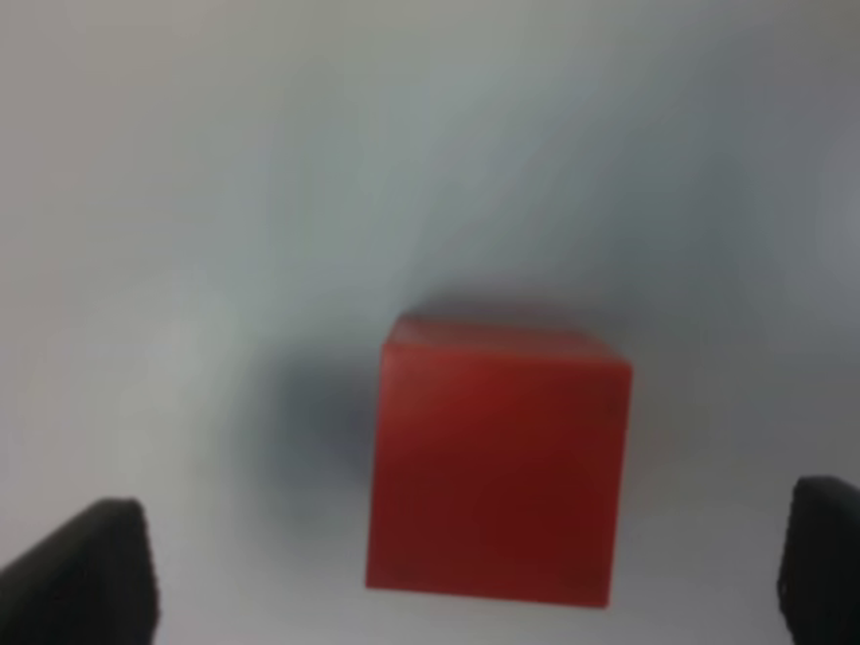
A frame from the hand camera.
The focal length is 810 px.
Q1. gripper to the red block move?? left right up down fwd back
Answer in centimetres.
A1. 0.7 cm to the right; 0.4 cm up; 1.5 cm forward

